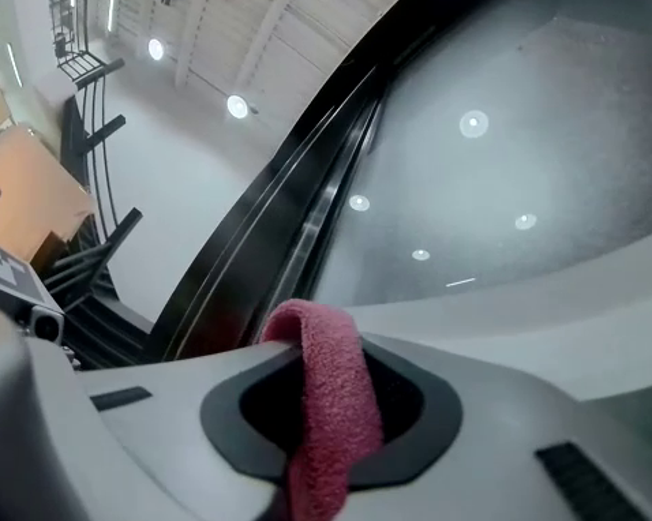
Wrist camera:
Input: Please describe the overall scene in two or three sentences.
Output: A fuzzy pink cloth hangs over the edge of a dark opening in a pale grey surface in the foreground. Behind it is a large, smooth grey surface with a dark curved border, on which bright lights appear to be reflected. A white ceiling with lights is visible at the upper left, with dark bars and a tan, box-like object along the left side.
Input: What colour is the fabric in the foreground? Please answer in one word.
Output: Pink.
Input: How far does the camera sit from the point at 296,85 (metres)? Use a full sentence.
Output: In this image, the depth of the point at 296,85 is roughly 3.38m.
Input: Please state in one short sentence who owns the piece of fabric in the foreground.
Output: The photo does not show who owns the fabric.
Input: How far is the point at 231,188 located from the red cloth at 323,418 (metres)? Use a full sentence.
Output: Measured point to point, the point at 231,188 and the red cloth at 323,418 are 5.12m apart.
